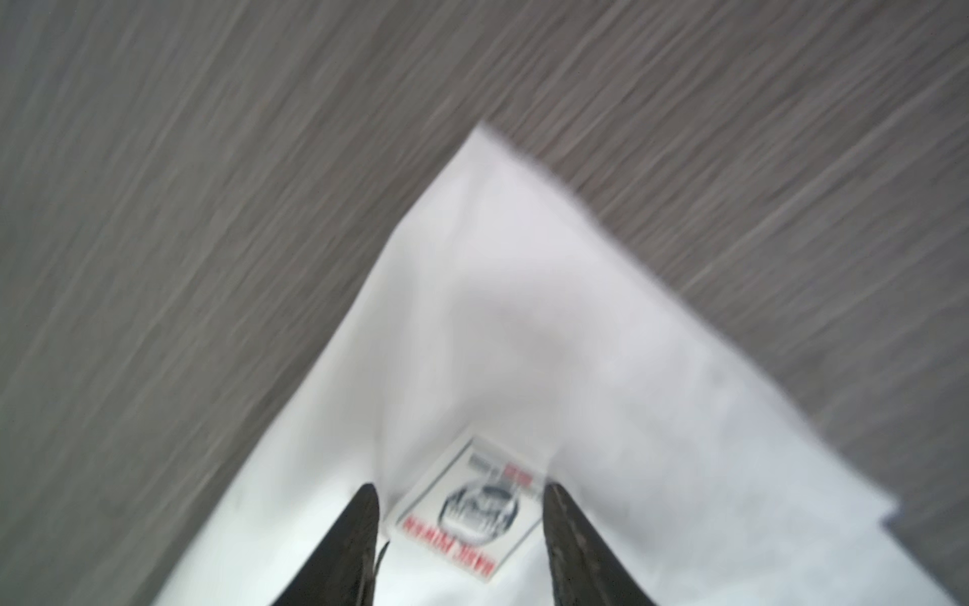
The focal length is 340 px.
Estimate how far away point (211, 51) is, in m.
0.09
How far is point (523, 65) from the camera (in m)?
0.08
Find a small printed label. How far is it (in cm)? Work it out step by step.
Pixel: (469, 512)
Endpoints: (427, 477), (524, 540)
Span in the image = √((524 − 427)² + (540 − 477)²) = 116 px
Physical span ≈ 3.5 cm
Distance from the camera = focal length × physical span ÷ span in the image = 340 × 3.5 ÷ 116 = 10.3 cm
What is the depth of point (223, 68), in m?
0.10
